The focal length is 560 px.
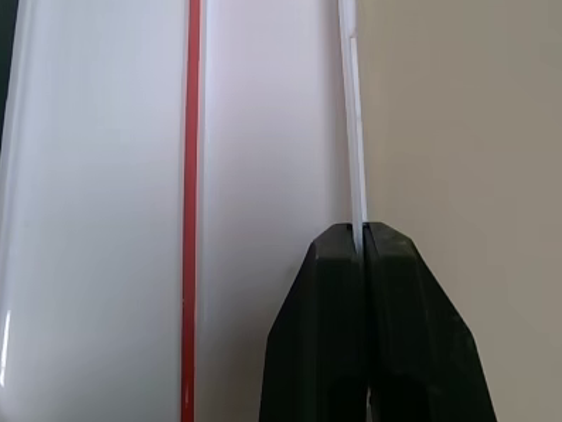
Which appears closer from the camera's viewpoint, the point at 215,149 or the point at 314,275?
the point at 314,275

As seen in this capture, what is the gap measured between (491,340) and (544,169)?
0.044 m

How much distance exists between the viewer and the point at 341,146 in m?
0.132

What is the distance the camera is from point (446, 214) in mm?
134

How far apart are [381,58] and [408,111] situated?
0.017 m

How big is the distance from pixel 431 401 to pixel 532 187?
8.0 centimetres

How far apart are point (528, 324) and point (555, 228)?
0.079 ft

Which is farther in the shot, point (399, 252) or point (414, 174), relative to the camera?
point (414, 174)

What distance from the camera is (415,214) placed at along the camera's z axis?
0.135 metres

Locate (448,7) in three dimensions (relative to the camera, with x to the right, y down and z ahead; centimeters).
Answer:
(4.5, -5.5, 15.0)

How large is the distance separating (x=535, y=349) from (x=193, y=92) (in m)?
0.100

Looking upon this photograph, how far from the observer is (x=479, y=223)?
13.2cm

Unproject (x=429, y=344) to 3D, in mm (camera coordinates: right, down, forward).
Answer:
(22, 20, 80)

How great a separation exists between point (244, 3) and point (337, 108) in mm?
38

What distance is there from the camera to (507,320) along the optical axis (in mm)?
125

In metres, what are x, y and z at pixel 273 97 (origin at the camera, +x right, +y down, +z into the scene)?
(-0.002, -0.028, 0.137)

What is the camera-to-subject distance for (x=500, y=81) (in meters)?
0.142

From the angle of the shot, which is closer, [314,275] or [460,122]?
[314,275]

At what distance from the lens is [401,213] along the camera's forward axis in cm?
13.5

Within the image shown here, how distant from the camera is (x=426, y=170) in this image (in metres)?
0.137

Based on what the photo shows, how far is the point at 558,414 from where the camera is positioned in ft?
0.386
